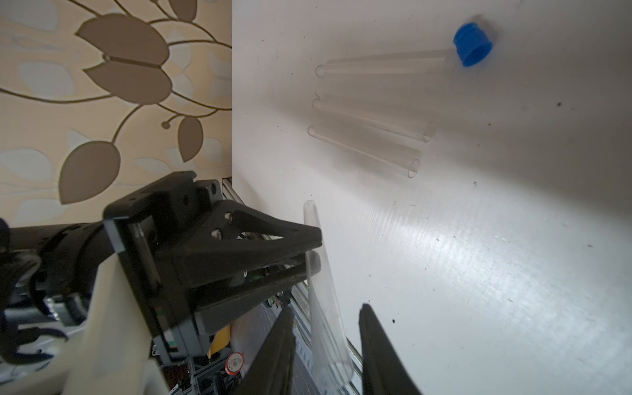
Prompt: How long does the blue stopper measure from end to end? Measure in cm. Answer in JSON.
Response: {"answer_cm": 2.3}

Prompt: Tell me the distance from the camera to the test tube at (398, 157). Measure in cm. Answer in JSON.
Response: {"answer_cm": 19.0}

Prompt: If you stretched a string from the blue stopper at (472, 43) straight to the test tube at (398, 157), how long would it be? Measure in cm. Answer in JSON.
Response: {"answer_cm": 8.3}

Prompt: What is the depth value of the blue stopper? Measure in cm. Answer in JSON.
Response: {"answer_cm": 13.2}

